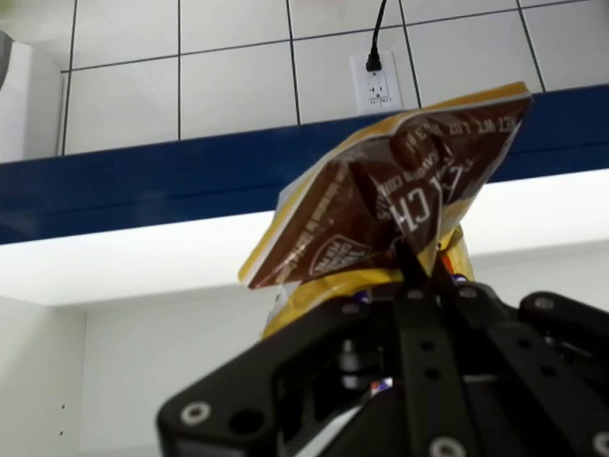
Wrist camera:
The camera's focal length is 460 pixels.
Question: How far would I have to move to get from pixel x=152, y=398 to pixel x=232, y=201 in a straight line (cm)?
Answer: 40.5 centimetres

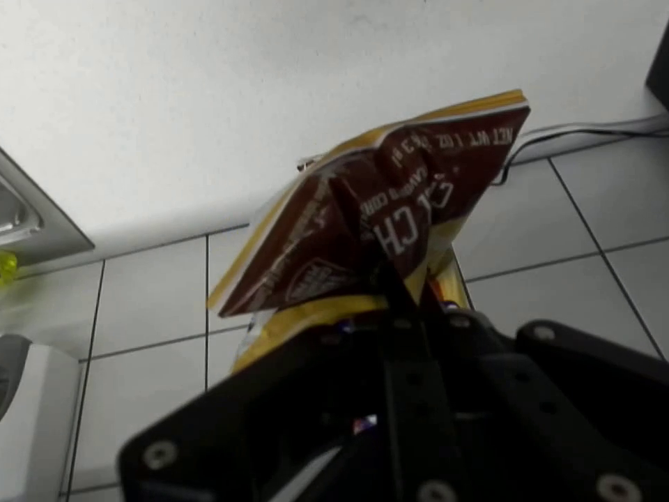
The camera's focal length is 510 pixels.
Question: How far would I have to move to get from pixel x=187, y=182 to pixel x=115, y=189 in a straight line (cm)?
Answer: 11.4 centimetres

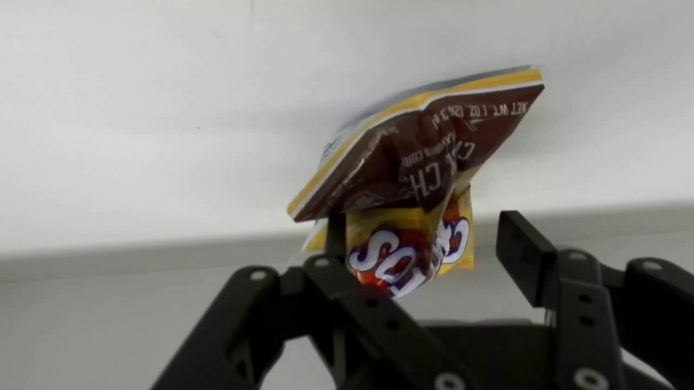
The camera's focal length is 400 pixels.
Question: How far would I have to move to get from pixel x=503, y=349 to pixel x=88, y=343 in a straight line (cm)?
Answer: 41.7 centimetres

